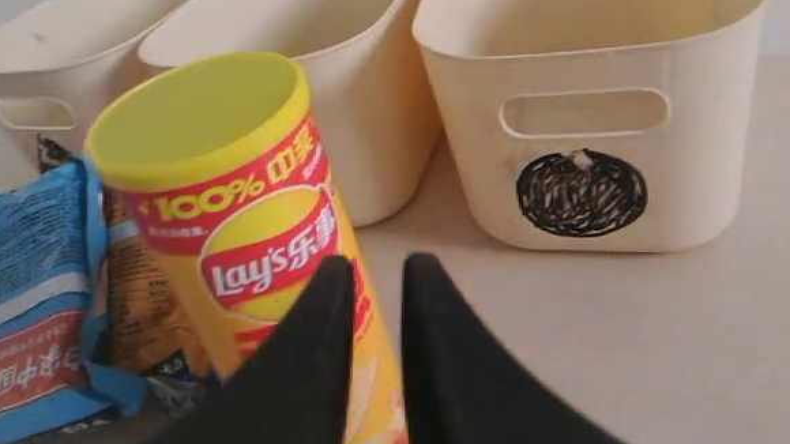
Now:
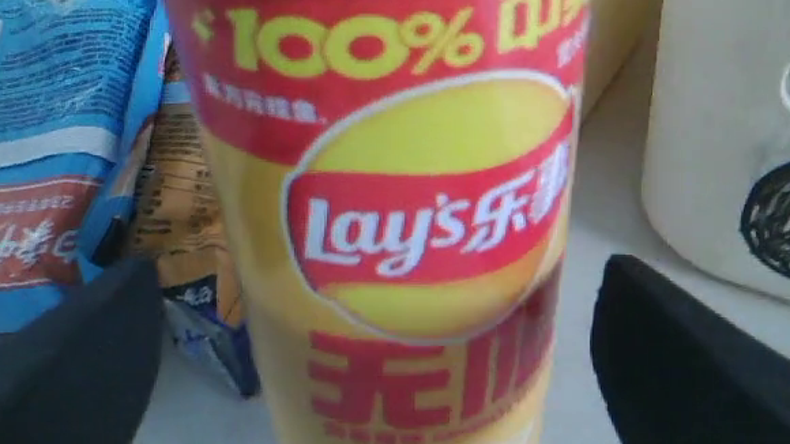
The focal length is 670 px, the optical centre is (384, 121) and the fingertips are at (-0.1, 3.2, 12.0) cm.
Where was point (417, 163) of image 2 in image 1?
[253, 238]
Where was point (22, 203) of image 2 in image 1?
[31, 339]
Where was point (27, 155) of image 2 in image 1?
[24, 307]
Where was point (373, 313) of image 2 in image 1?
[260, 313]
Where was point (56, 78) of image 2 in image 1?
[28, 247]
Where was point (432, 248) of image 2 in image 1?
[275, 273]
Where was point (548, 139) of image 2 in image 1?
[313, 209]
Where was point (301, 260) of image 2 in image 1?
[216, 297]
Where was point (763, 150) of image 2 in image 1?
[511, 163]
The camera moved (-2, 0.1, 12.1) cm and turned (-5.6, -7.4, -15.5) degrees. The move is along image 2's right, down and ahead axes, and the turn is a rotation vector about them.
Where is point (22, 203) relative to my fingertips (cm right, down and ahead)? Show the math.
Match in image 1: (31, 339)
Lens distortion: small
Without the rotation = (31, 339) rotated by (5.6, 7.4, 15.5) degrees = (107, 176)
Parallax in x = 107 − 22 = 85 px
Pixels from centre = 107 − 384 = -277 px
Depth = (focal length × move right − pixels from centre × move ahead) / parallax = (670 × (-2) − (-277) × 12.1) / 85 = (-1340 − (-3351.7)) / 85 = 2011.7 / 85 = 23.7 cm
Right of the camera ≈ -12.7 cm
Down from the camera ≈ 2.9 cm
From the fingertips = (right, down, depth) − fingertips = (-12.7, 2.9, 23.7) − (-0.1, 3.2, 12.0) = (-12.6, -0.3, 11.7) cm
Between the fingers? no
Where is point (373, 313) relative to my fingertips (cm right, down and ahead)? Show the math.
Match in image 1: (260, 313)
Lens distortion: small
Without the rotation = (260, 313) rotated by (5.6, 7.4, 15.5) degrees = (312, 215)
Parallax in y = 215 − 313 = -98 px
Pixels from centre = 215 − 121 = 94 px
Depth = (focal length × move down − pixels from centre × move ahead) / parallax = (670 × 0.1 − 94 × 12.1) / (-98) = (67 − 1137.4) / (-98) = -1070.4 / (-98) = 10.9 cm
Right of the camera = (x − centre x) × depth / focal length = (373 − 384) × 10.9 / 670 = -0.2 cm
Down from the camera = (y − centre y) × depth / focal length = (313 − 121) × 10.9 / 670 = 3.1 cm
From the fingertips = (right, down, depth) − fingertips = (-0.2, 3.1, 10.9) − (-0.1, 3.2, 12.0) = (-0.1, -0.1, -1.1) cm
Between the fingers? yes
